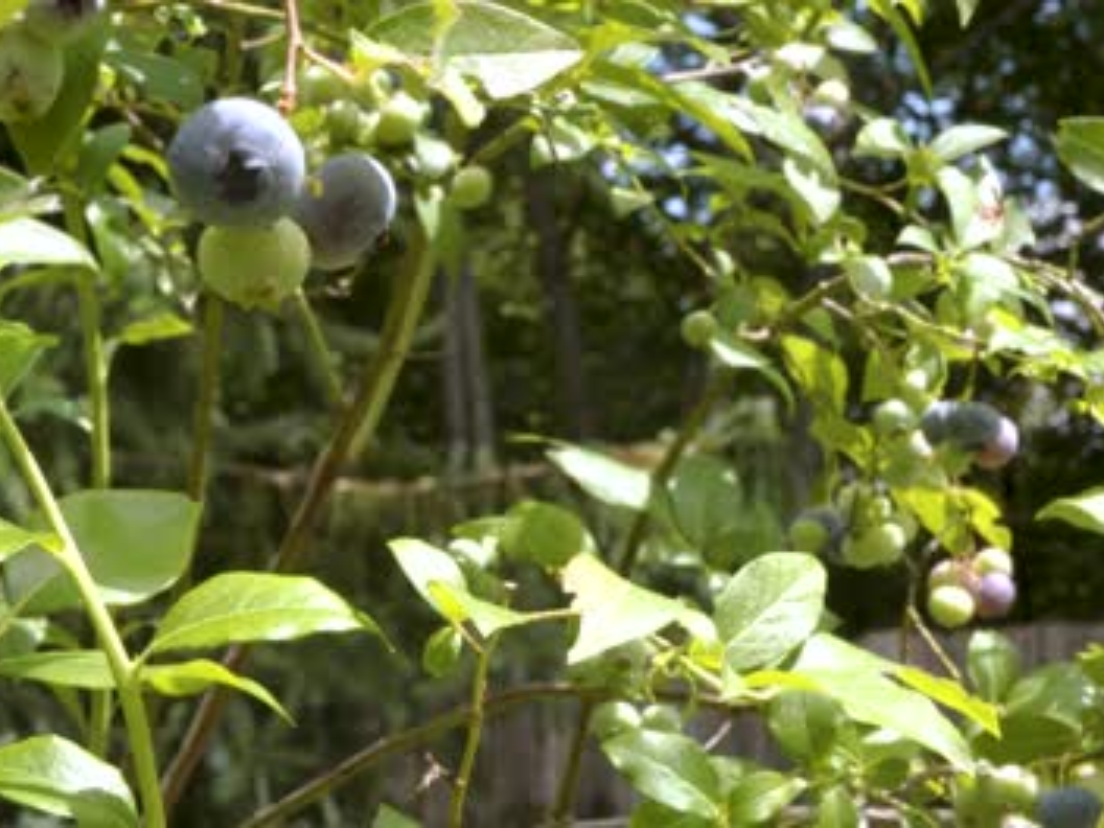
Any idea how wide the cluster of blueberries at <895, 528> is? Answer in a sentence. The real width of the cluster of blueberries at <895, 528> is roughly 1.4 inches.
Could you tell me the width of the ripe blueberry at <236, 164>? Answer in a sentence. The ripe blueberry at <236, 164> has a width of 0.6 inches.
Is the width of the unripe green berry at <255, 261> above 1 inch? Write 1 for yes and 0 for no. 0
